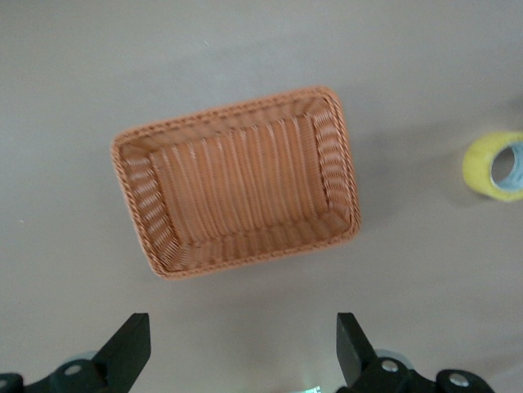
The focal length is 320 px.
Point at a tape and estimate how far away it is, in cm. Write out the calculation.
Location: (482, 153)
Edges: (492, 133), (492, 197)
Size in the image = 197 - 133 = 64 px
True size ≈ 10.6 cm
Depth = focal length × true size / size in the image = 320 × 10.6 / 64 = 53.0 cm
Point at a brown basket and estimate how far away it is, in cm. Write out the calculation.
Location: (243, 183)
Edges: (129, 208), (351, 160)
Size in the image = √((351 - 129)² + (208 - 160)²) = 227 px
True size ≈ 34.1 cm
Depth = focal length × true size / size in the image = 320 × 34.1 / 227 = 48.1 cm
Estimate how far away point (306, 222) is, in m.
0.543
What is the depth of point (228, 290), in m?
0.581
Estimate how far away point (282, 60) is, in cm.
49.1
